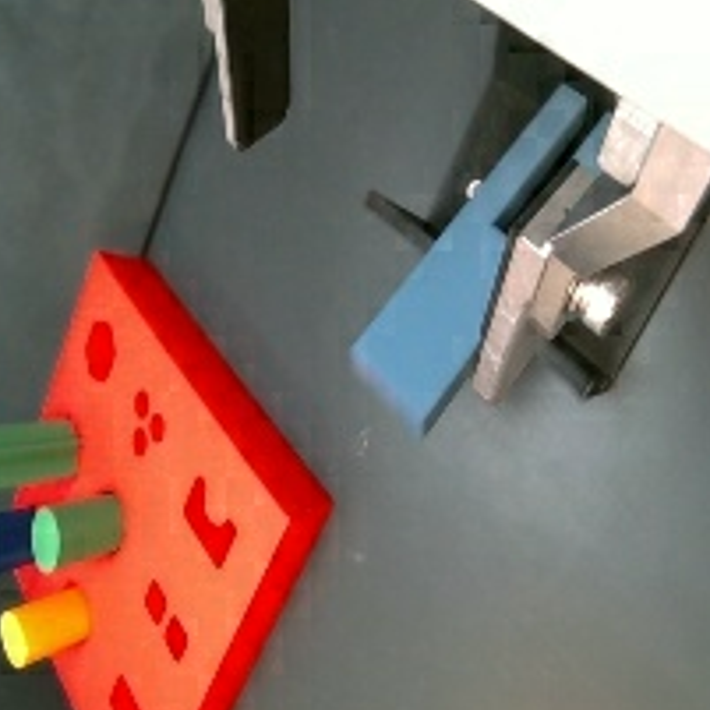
**Question:** From this vantage point, how far off is point x=157, y=302 in centimetres? Roughly is fine.
**Answer:** Around 41 cm

**Question:** From this vantage point, how far off is point x=450, y=291 in centimetres? Roughly is fine.
**Answer:** Around 24 cm

**Question:** From this vantage point, how far off is point x=312, y=612 in centimetres? Roughly is fine.
**Answer:** Around 37 cm

